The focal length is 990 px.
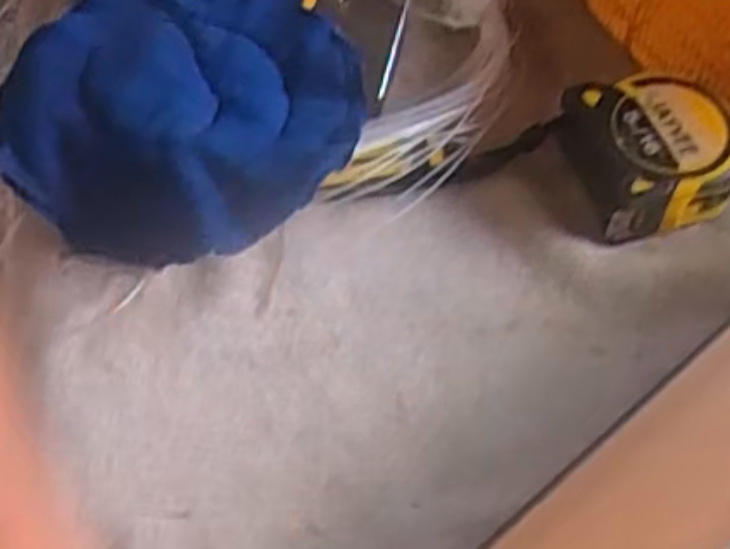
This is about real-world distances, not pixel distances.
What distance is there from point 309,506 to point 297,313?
80mm

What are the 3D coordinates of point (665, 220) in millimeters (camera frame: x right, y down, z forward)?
(125, -23, 415)

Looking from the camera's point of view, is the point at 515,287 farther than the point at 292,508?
Yes

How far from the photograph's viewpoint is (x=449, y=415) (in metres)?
0.376

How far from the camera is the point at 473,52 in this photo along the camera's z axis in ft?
1.562

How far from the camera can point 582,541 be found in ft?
1.035

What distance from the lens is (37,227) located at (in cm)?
40.0

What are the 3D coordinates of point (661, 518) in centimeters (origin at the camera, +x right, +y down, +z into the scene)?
(9.5, 7.8, 32.1)

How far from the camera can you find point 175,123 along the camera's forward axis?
399 mm

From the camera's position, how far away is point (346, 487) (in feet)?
1.163

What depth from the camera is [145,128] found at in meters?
0.398

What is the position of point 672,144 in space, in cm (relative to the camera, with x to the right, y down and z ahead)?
(12.7, -5.4, 41.2)

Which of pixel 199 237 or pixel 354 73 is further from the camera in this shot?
pixel 354 73

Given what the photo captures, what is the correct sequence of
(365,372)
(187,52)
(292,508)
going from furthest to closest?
(187,52) > (365,372) > (292,508)

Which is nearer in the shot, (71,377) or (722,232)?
(71,377)

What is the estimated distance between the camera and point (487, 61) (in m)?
0.468

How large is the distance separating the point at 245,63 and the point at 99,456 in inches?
7.11

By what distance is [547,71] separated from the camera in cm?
52.2

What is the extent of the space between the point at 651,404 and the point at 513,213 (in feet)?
0.375

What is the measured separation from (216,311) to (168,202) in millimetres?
47

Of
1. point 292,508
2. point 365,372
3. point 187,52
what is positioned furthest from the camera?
point 187,52

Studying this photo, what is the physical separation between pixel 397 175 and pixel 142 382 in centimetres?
14.0

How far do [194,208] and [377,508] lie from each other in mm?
134
